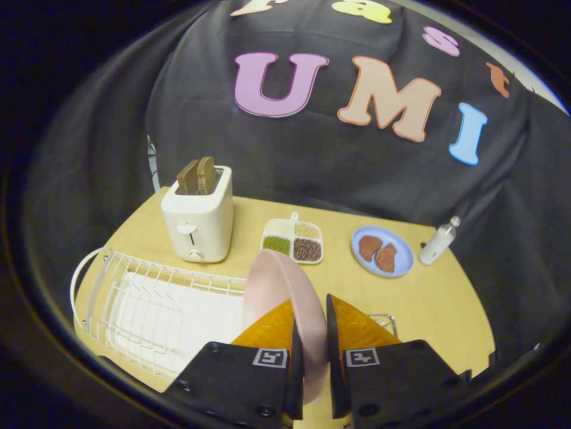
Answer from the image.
- Locate the tabletop and estimate the distance from the camera (cm).
- (439, 298), 36.2cm
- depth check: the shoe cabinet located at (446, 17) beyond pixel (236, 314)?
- Not in view
